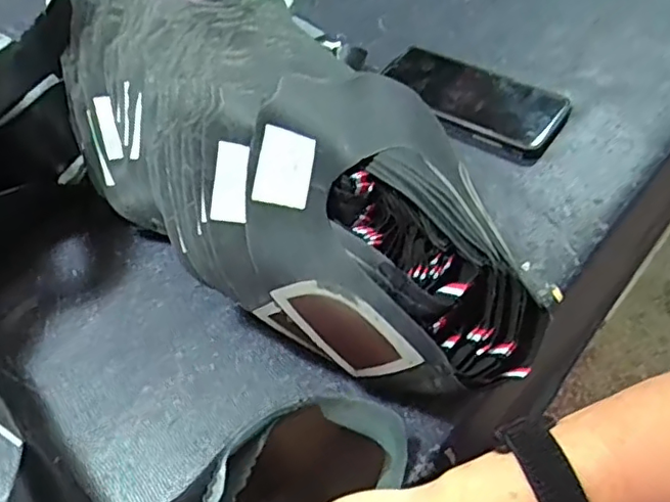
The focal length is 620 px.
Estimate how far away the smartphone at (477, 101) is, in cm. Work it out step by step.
Edges: (382, 71), (560, 130)
Physical span across the line of sight ~ 16.1 cm
Span in the image = sqrt((560 - 382)**2 + (130 - 71)**2) = 188 px
Depth = focal length * physical span / span in the image = 620 * 16.1 / 188 = 53.1 cm
